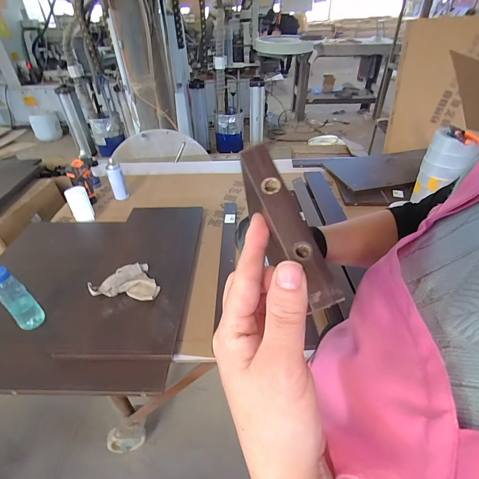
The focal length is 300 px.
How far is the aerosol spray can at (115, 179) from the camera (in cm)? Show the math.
Edge pixels: (109, 158), (123, 200)
Real size ≈ 20.4 cm
Size in pixels = √((123 - 109)² + (200 - 158)²) = 44 px
Distance from the camera = focal length · real size / size in pixels = 300 · 20.4 / 44 = 139.1 cm
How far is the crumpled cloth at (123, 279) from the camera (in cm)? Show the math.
Edge pixels: (87, 283), (160, 290)
Real size ≈ 22.1 cm
Size in pixels = √((160 - 87)² + (290 - 283)²) = 73 px
Distance from the camera = focal length · real size / size in pixels = 300 · 22.1 / 73 = 90.8 cm
